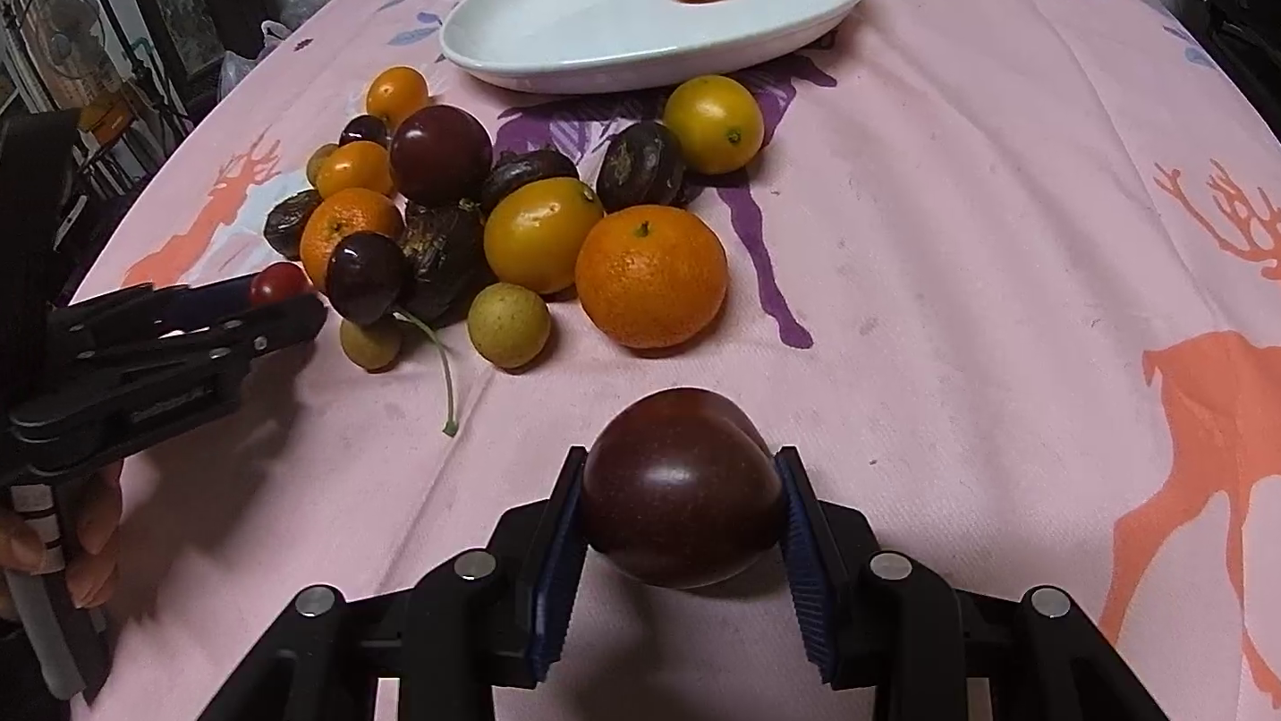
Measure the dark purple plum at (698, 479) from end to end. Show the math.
Actual size ≈ 4.0 cm
Opposite edges: (592, 546), (763, 440)
Apparent size = √((763 − 592)² + (546 − 440)²) = 201 px
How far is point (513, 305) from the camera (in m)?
0.155
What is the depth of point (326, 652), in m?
0.053
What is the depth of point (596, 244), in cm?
15.2
